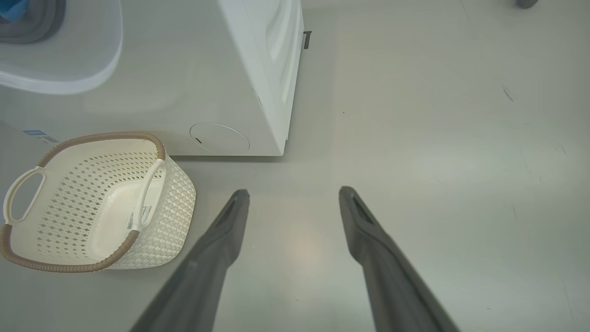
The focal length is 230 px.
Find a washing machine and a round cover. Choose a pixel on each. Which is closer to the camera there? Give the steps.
Washing machine: pixel (208, 69), depth ≈ 26.4 cm
Round cover: pixel (218, 137), depth ≈ 39.6 cm
Depths: 26.4 < 39.6
Closer to the camera: washing machine
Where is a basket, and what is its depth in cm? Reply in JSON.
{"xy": [170, 203], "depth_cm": 35.7}
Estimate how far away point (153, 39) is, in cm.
23.4
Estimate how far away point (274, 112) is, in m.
0.362
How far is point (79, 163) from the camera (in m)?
0.431
